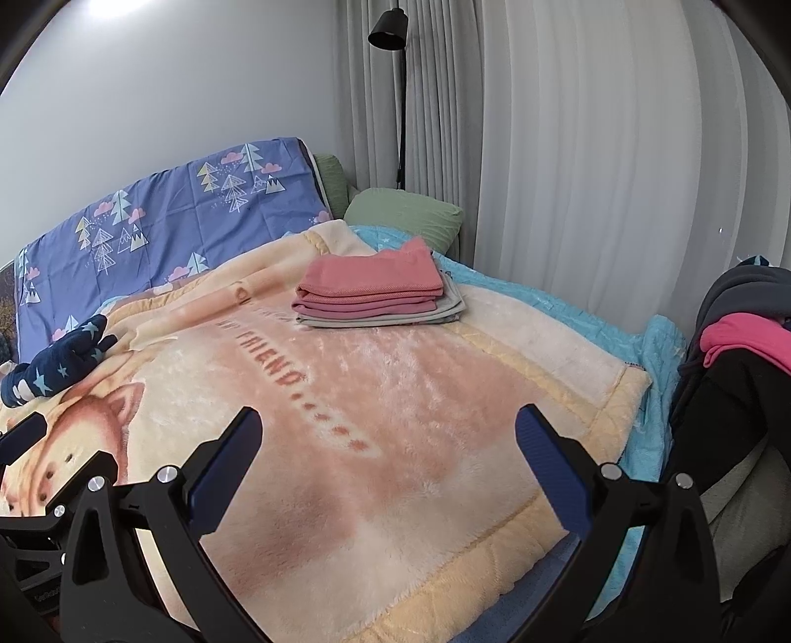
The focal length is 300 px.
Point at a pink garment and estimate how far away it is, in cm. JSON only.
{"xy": [405, 271], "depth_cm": 40.4}
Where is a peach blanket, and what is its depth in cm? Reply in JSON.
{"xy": [388, 505], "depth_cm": 19.4}
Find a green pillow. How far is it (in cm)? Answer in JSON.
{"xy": [410, 213], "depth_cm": 90.4}
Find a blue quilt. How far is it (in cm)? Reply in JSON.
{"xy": [185, 219], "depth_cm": 90.2}
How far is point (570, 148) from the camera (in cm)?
59.3
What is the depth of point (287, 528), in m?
0.18
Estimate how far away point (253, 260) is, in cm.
67.0
